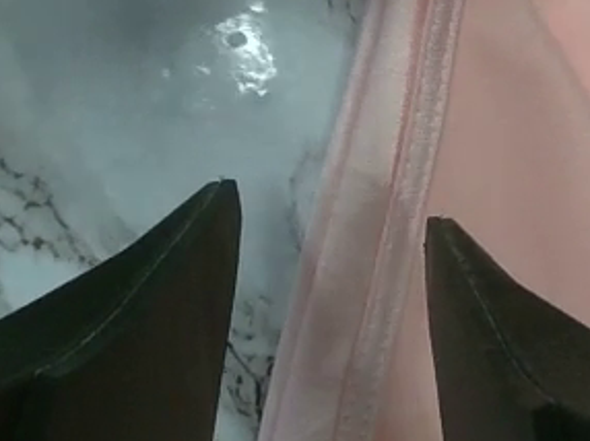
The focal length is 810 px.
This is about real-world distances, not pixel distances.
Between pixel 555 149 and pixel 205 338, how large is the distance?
0.292ft

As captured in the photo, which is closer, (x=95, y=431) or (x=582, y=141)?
(x=95, y=431)

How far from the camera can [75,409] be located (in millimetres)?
74

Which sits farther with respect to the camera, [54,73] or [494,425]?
[54,73]

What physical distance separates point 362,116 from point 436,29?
0.97 inches

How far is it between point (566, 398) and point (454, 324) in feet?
0.084

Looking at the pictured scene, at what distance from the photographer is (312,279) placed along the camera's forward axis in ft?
0.593

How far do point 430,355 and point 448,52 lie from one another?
67mm

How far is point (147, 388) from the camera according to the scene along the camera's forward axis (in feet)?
0.314

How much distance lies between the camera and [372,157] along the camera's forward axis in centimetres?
17.6

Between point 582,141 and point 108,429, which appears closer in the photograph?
point 108,429

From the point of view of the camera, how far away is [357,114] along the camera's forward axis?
17.4 centimetres

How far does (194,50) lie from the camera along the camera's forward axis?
17.5 cm

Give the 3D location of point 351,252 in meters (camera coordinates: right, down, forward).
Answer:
(0.013, 0.007, 0.179)

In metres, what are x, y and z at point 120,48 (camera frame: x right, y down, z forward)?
(-0.038, -0.038, 0.177)

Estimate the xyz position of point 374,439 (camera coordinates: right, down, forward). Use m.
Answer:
(0.018, 0.049, 0.185)

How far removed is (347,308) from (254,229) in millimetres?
27

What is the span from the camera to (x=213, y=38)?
0.175m

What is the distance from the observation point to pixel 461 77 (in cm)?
17.1

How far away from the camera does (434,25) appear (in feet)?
0.558

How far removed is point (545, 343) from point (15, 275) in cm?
13.3
